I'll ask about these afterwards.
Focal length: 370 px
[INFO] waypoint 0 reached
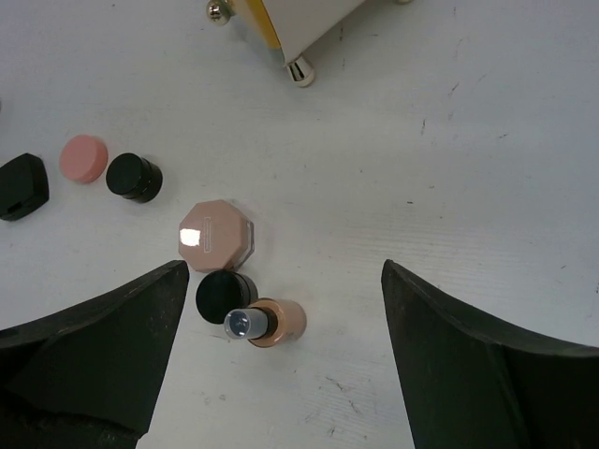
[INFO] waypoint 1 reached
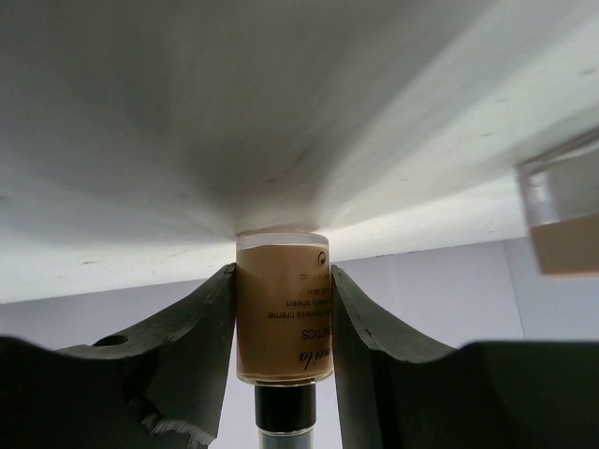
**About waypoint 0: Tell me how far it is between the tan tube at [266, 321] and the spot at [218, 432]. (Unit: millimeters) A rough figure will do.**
about 139 mm

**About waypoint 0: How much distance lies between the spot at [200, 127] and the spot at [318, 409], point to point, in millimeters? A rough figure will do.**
about 300 mm

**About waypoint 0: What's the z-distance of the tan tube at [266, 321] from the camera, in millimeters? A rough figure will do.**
about 254 mm

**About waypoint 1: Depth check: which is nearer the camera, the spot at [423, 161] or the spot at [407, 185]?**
the spot at [423, 161]

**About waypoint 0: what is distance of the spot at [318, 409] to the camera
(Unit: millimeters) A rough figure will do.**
about 297 mm

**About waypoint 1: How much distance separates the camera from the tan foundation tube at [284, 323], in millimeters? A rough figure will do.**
about 119 mm

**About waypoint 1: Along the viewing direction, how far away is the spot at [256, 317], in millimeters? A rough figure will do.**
about 122 mm

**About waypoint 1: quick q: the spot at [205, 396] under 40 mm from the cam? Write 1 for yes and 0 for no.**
0

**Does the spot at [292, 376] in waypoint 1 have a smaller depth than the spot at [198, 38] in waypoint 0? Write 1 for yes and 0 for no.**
1

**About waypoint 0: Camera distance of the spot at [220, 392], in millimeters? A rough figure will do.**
about 324 mm

